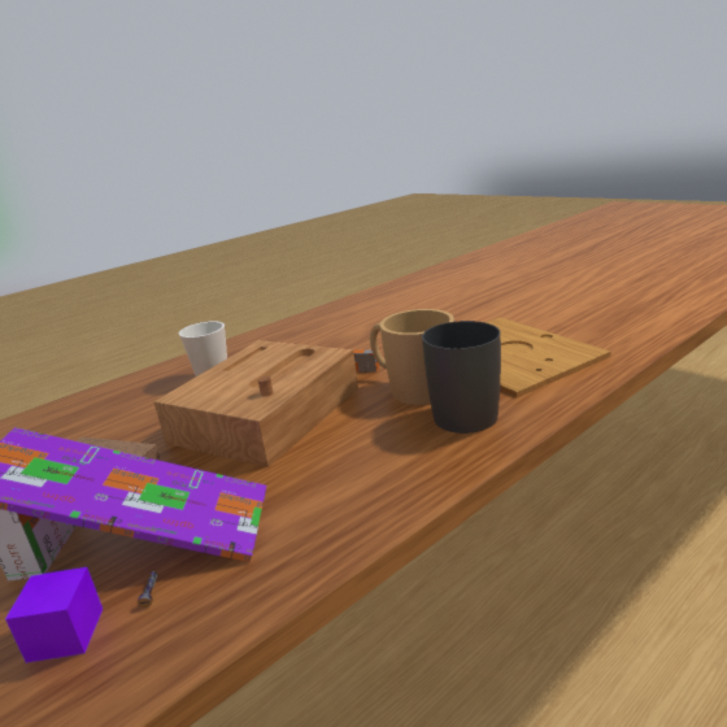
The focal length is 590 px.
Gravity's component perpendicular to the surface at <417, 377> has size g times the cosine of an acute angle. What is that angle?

86 deg

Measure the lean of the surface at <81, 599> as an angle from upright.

1 deg

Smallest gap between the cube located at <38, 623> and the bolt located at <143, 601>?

3.0 cm

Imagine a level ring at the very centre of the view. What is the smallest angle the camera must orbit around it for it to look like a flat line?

23 deg

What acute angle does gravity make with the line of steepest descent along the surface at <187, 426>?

0 deg

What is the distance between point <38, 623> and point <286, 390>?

33.4 cm

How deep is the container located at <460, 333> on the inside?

9.8 cm

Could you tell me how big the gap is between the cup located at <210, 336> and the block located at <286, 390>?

4.7 cm

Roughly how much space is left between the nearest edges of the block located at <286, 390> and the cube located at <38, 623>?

21.3 cm

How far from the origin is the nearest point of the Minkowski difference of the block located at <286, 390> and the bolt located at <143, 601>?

17.2 cm

